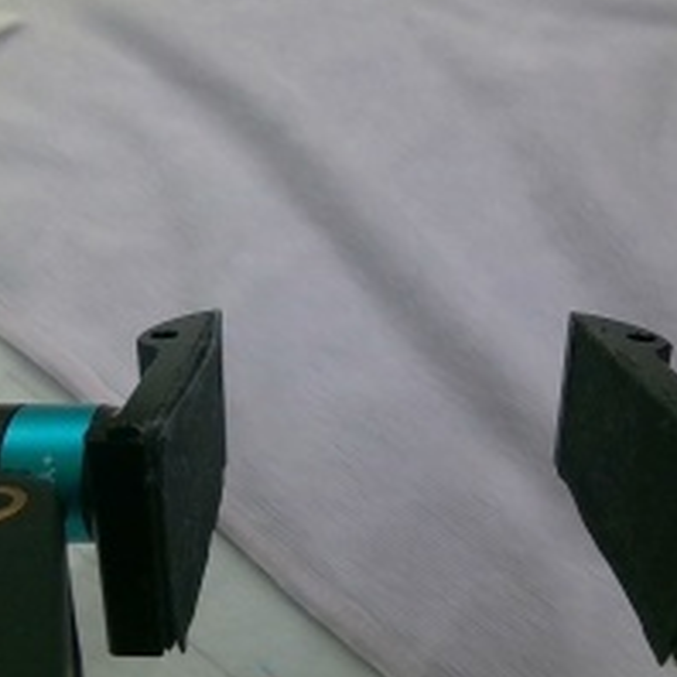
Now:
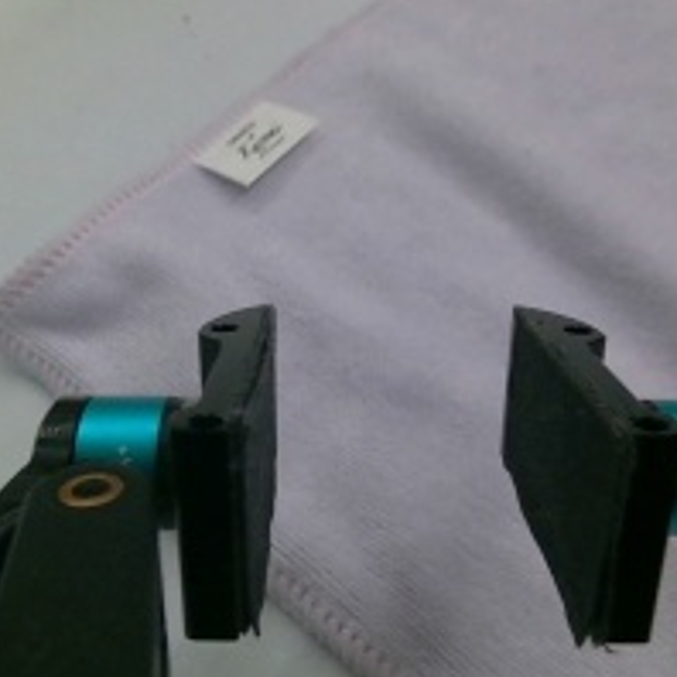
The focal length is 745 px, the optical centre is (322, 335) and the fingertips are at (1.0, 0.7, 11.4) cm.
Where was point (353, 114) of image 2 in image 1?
[66, 19]
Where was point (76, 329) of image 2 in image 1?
out of view
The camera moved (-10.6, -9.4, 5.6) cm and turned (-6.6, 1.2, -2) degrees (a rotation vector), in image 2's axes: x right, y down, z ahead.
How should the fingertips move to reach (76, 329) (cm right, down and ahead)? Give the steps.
Same point in image 1: out of view, so can't triangulate
Estimated depth ≈ 16.0 cm
Right of the camera = (x − centre x) × depth ÷ focal length = (76 − 322) × 16.0 ÷ 745 = -5.3 cm
Down from the camera = (y − centre y) × depth ÷ focal length = (329 − 335) × 16.0 ÷ 745 = -0.1 cm
From the fingertips = (right, down, depth) − fingertips = (-5.3, -0.1, 16.0) − (1.0, 0.7, 11.4) = (-6.3, -0.8, 4.6) cm
Between the fingers? no
